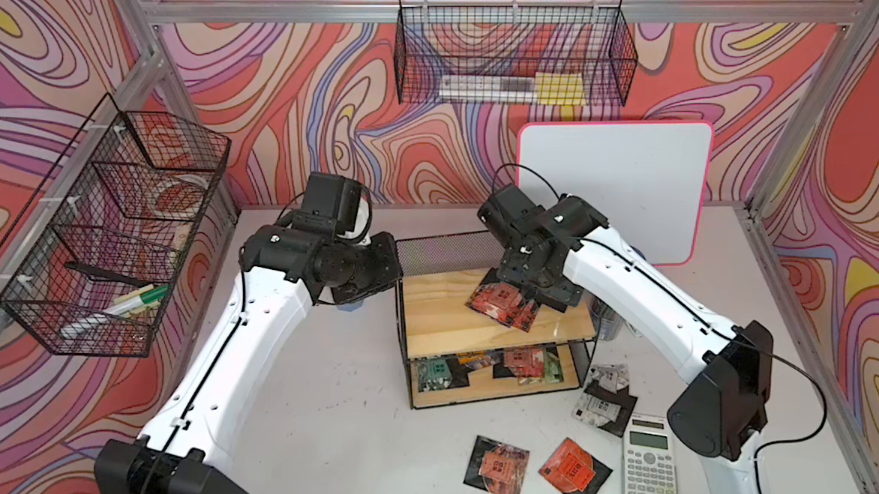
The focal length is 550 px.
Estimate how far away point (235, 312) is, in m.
0.491
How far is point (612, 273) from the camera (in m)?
0.574
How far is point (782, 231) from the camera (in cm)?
118.5
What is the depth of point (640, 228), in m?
1.012
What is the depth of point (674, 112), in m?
1.096
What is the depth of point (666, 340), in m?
0.548
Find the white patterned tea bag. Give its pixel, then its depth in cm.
(606, 400), 92.2 cm
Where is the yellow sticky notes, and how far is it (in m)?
(550, 83), 0.924 m
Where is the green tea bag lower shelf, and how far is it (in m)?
(434, 373), 0.946 m
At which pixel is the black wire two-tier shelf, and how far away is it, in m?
(454, 349), 0.822 m
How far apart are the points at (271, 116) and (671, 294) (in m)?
0.857
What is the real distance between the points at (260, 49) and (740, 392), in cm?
92.5
